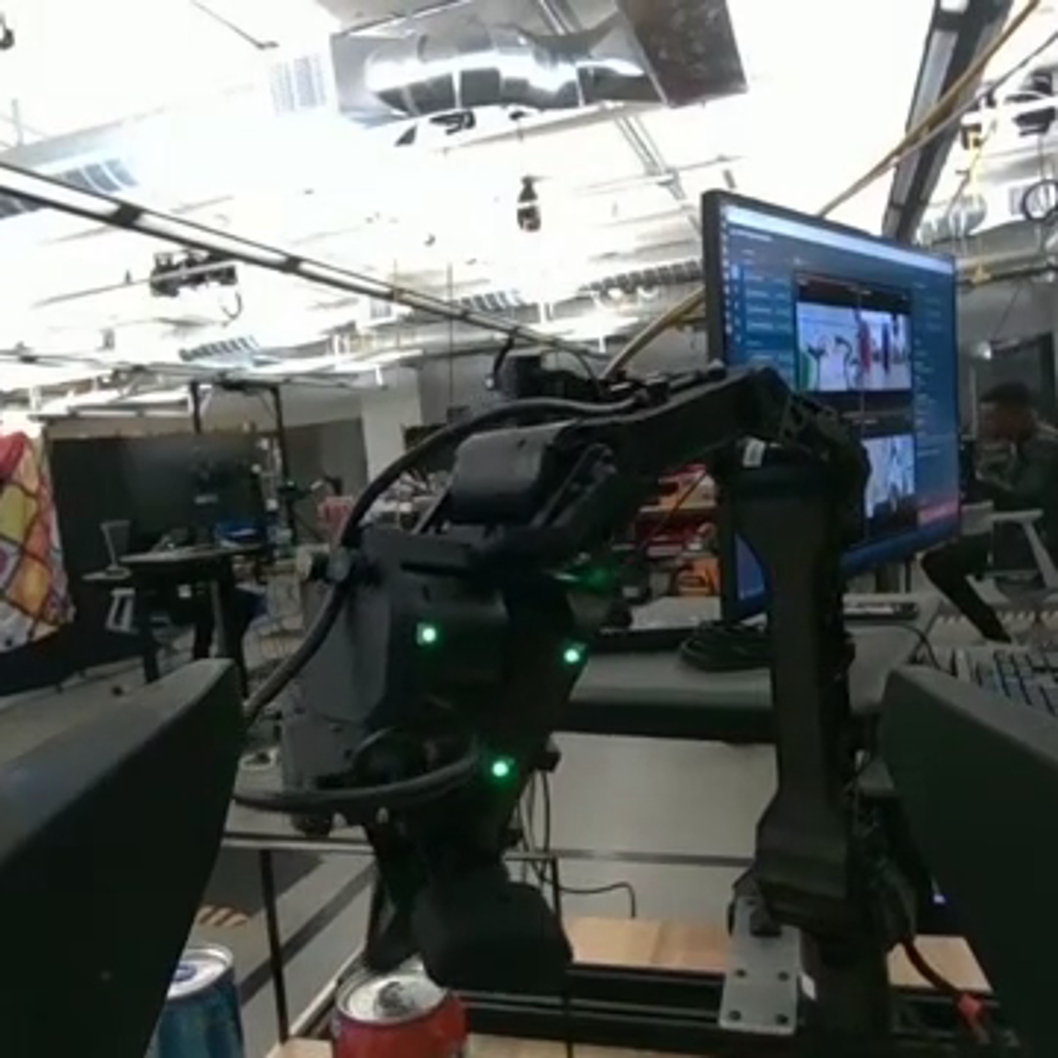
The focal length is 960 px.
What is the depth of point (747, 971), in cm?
69.8
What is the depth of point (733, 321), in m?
0.938
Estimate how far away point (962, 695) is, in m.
0.094
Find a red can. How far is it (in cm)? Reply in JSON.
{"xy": [401, 1015], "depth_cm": 43.2}
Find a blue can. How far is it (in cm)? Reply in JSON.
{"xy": [213, 1000], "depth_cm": 45.9}
